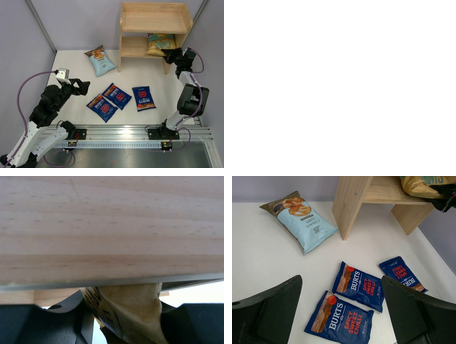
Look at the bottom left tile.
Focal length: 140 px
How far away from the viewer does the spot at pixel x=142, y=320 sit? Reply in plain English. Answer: In this image, the depth of the spot at pixel x=142, y=320 is roughly 1.9 inches.
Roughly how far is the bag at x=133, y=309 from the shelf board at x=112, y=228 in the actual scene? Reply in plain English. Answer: As the crow flies, the bag at x=133, y=309 to the shelf board at x=112, y=228 is 1.3 inches.
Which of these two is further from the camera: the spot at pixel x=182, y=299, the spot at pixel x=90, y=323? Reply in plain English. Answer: Of the spot at pixel x=182, y=299 and the spot at pixel x=90, y=323, the one farther from the camera is the spot at pixel x=182, y=299.
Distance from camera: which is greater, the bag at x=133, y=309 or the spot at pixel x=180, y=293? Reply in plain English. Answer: Of the bag at x=133, y=309 and the spot at pixel x=180, y=293, the one sitting further away is the spot at pixel x=180, y=293.
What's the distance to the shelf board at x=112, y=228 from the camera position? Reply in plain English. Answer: The shelf board at x=112, y=228 is at a depth of 1.8 inches.
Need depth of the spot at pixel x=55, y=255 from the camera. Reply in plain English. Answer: The depth of the spot at pixel x=55, y=255 is 1.6 inches.
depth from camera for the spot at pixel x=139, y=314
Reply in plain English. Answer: The spot at pixel x=139, y=314 appears at a camera distance of 2.0 inches.
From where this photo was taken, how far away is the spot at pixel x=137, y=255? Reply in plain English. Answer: Measured from the camera, the spot at pixel x=137, y=255 is 1.8 inches away.
